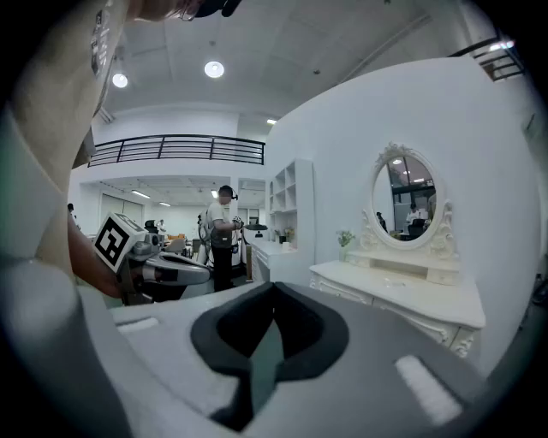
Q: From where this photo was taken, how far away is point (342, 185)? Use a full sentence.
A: The photo places point (342, 185) at a depth of 3.9 ft.
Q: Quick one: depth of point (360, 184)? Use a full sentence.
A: The camera sees point (360, 184) at a depth of 3.3 ft.
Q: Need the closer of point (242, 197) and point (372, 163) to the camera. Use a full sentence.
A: Of the two, point (242, 197) and point (372, 163), the one nearest the camera is point (372, 163).
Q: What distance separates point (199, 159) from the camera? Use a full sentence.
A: In this image, the depth of point (199, 159) is roughly 10.5 ft.
